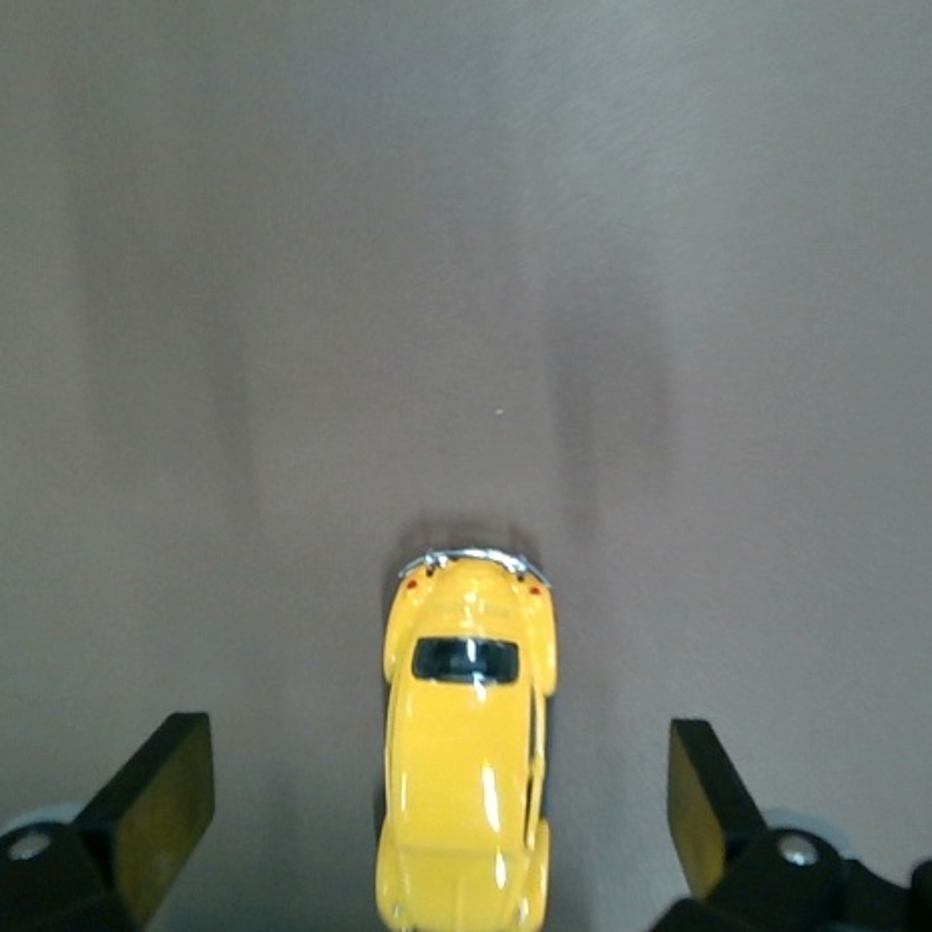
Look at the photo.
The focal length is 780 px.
Can you tell me the distance from the gripper's fingers to the yellow beetle car seen at (469, 754)?
=> 2.2 centimeters.
